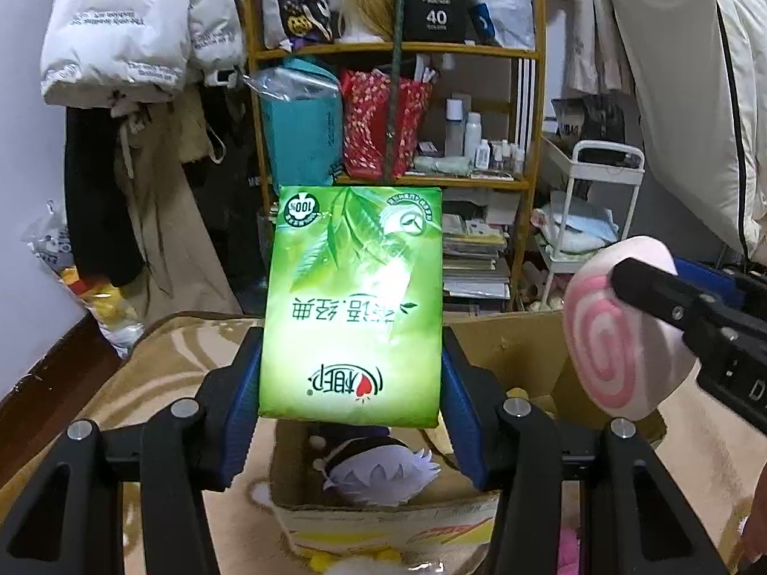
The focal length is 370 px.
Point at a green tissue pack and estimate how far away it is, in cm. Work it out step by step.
Pixel: (354, 315)
Edges: (267, 300), (442, 308)
Size in pixels = √((442 - 267)² + (308 - 300)²) = 175 px
True size ≈ 4.9 cm
Distance = focal length × true size / size in pixels = 370 × 4.9 / 175 = 10.4 cm
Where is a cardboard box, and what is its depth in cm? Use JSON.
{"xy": [522, 346], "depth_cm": 28.2}
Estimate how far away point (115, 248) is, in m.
0.788
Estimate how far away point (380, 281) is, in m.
0.103
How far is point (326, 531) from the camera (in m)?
0.159
